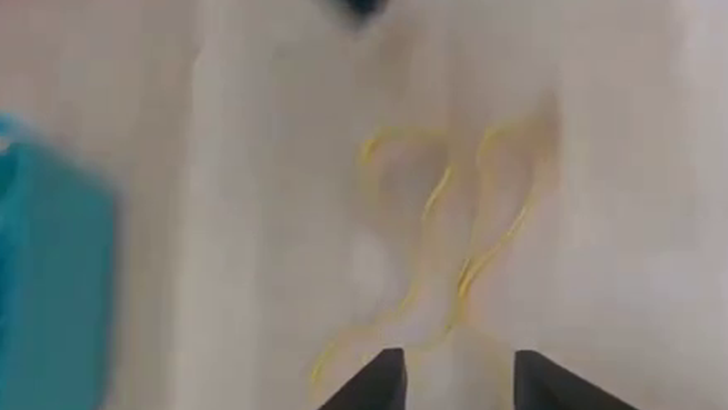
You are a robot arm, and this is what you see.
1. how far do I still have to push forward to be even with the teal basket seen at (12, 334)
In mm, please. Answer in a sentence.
In the pointing direction, the distance still to close between the jaws and the teal basket seen at (12, 334) is 104 millimeters.
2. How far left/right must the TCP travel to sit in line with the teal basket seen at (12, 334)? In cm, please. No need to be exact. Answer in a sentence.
Lining my fingers up with the teal basket seen at (12, 334) takes a sideways move of 17 centimeters left.
